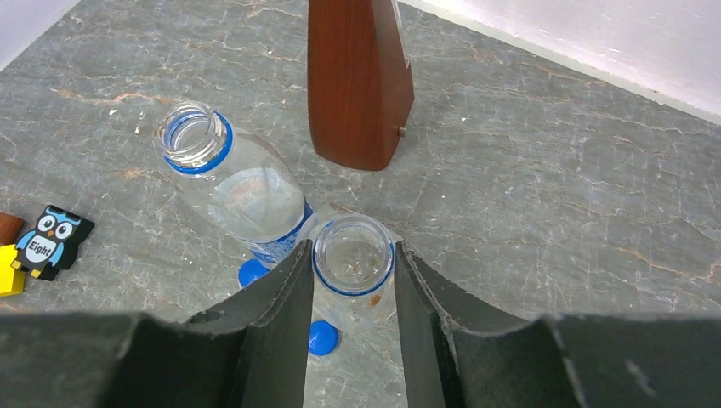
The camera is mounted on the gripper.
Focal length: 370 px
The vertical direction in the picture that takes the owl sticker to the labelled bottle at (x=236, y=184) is up.
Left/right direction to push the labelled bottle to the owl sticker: left.
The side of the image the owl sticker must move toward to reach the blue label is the right.
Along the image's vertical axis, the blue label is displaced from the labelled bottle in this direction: down.
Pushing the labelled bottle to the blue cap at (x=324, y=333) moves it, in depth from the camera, farther
